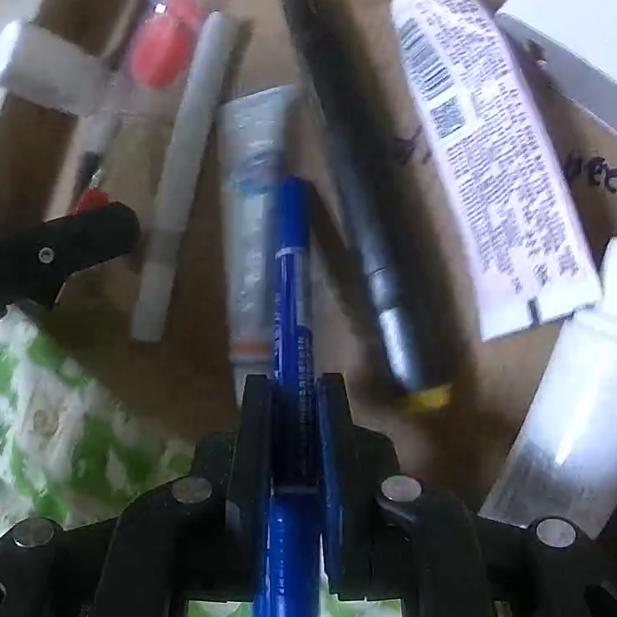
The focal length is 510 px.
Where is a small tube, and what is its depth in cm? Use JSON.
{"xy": [251, 208], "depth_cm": 15.4}
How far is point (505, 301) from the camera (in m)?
0.11
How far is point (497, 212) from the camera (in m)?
0.11
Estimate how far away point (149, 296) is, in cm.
17.9
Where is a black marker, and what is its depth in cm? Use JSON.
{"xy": [352, 182], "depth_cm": 13.2}
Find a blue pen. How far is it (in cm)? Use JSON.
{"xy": [290, 298], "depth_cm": 12.7}
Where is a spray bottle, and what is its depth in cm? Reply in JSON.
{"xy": [605, 347], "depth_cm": 8.5}
